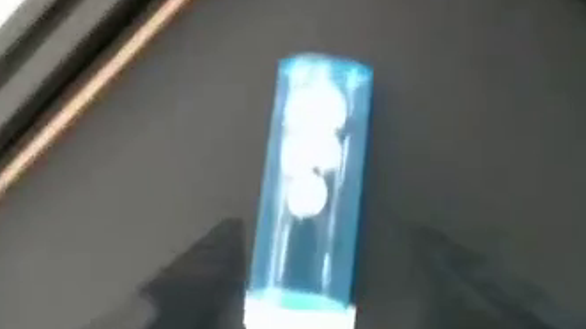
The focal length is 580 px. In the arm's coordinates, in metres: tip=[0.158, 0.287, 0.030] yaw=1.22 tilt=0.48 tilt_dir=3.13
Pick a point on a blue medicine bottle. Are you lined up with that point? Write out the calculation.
Blue medicine bottle: pixel (308, 204)
Going straight down, the gripper lands at: (324, 246)
Gap right in the picture ~ -0.003 m
Gap up in the picture ~ 0.009 m
Picture right, in the arm's axes = (cos(yaw), sin(yaw)) = (cos(1.22), sin(1.22)) = (0.344, 0.939)
Picture up, in the arm's axes = (-sin(yaw), cos(yaw)) = (-0.939, 0.344)
Move = gap right * picture right + gap up * picture up = -0.003 * (0.344, 0.939) + 0.009 * (-0.939, 0.344) = (-0.009, 0.000) m
Target = tip + move = (0.158, 0.287) + (-0.009, 0.000) = (0.149, 0.287) m
Length of the move = sqrt((-0.009)**2 + 0.000**2) = 0.009 m
Lined up (within 0.02 m)? 0.009 < 0.02, so yes
